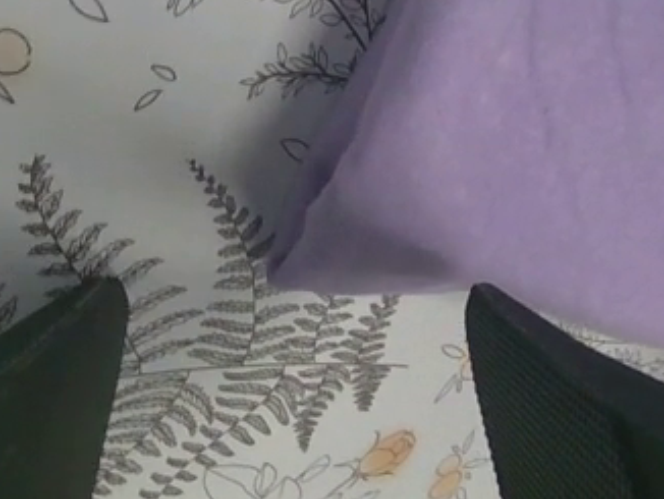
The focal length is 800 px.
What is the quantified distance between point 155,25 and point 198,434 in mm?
99

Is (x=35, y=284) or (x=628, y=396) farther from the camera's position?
(x=35, y=284)

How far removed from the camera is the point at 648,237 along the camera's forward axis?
0.191m

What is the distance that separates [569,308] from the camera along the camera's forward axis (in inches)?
7.32

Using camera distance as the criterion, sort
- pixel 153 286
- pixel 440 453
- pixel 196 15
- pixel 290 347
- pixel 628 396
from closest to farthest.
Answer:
pixel 628 396
pixel 196 15
pixel 153 286
pixel 290 347
pixel 440 453

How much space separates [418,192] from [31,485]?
0.081 m

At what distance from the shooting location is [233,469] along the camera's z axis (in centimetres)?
20.1

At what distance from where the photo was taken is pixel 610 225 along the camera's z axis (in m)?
0.181

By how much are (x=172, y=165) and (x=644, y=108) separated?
10.2 centimetres

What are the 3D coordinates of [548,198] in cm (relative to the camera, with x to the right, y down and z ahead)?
(4.4, -1.1, 16.5)

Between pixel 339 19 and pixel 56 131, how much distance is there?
0.178 ft

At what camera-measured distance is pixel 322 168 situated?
0.509ft

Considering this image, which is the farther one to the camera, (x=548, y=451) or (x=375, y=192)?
(x=375, y=192)

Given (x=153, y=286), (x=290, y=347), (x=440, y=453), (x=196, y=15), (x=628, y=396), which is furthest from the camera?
(x=440, y=453)

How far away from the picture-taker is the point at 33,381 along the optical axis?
0.100m

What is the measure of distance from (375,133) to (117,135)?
0.144 ft

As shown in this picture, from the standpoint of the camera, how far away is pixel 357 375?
206 millimetres

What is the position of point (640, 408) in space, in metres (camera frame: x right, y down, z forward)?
(0.033, 0.017, 0.089)

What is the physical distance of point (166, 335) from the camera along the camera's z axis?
0.539 feet

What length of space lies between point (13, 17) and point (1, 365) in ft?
0.169

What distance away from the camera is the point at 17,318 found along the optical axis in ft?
0.469

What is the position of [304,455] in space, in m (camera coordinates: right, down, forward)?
(-0.007, 0.054, 0.213)

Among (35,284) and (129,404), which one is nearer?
(35,284)
